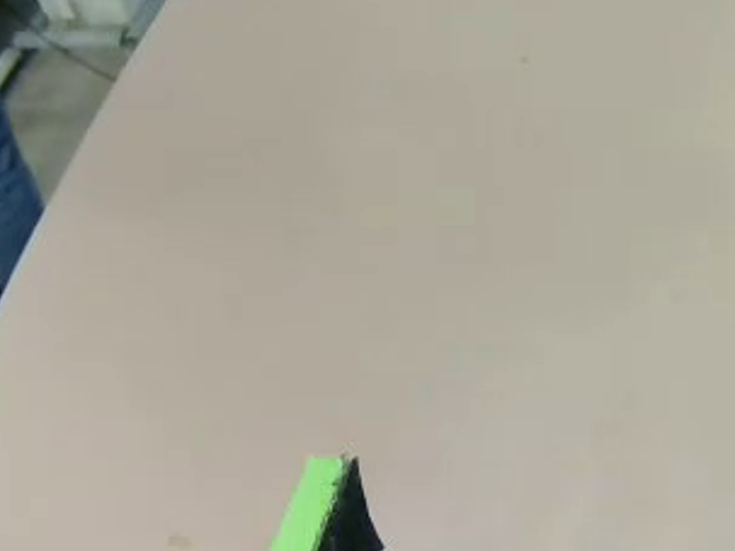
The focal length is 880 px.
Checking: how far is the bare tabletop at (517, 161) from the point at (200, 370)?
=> It's about 0.247 m.
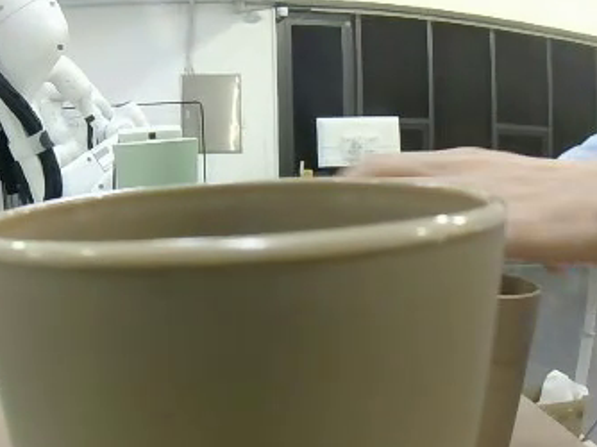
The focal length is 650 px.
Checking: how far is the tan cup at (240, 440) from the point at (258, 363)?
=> It's about 0.011 m.
